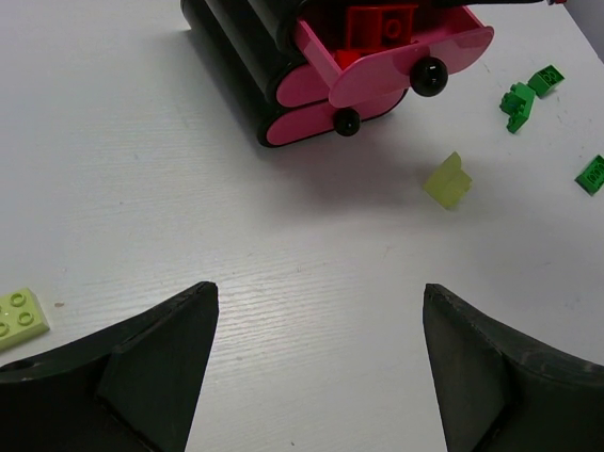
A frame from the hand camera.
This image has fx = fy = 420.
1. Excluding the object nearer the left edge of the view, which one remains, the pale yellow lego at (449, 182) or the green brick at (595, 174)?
the green brick
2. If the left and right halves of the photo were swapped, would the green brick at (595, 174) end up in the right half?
no
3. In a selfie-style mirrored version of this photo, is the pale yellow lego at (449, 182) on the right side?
no
